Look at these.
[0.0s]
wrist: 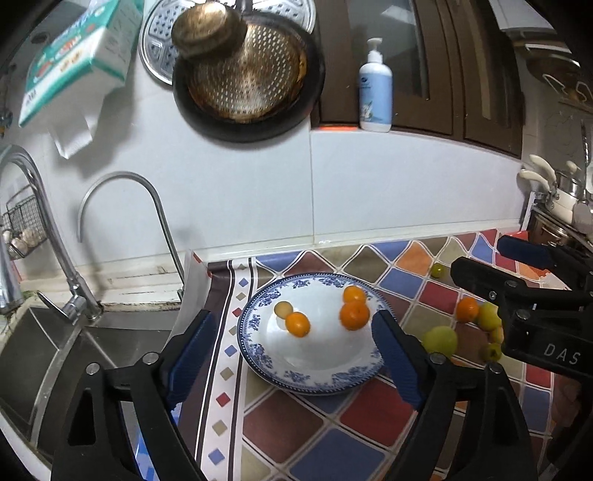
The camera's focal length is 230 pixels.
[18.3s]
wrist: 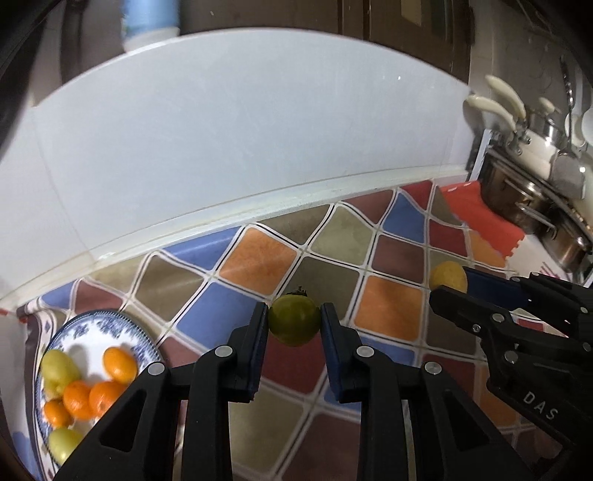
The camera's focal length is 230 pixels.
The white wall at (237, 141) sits 202 millimetres from the camera.
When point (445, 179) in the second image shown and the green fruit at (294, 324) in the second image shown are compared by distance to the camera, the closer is the green fruit at (294, 324) in the second image shown.
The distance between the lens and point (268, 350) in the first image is 266 millimetres.
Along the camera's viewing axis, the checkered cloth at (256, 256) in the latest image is 246 millimetres out.
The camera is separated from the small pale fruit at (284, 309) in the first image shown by 313 millimetres.
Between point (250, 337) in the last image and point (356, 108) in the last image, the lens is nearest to point (250, 337) in the last image.
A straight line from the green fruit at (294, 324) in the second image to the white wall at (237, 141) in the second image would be 181 millimetres long.
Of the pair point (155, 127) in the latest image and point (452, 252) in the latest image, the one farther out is point (452, 252) in the latest image.
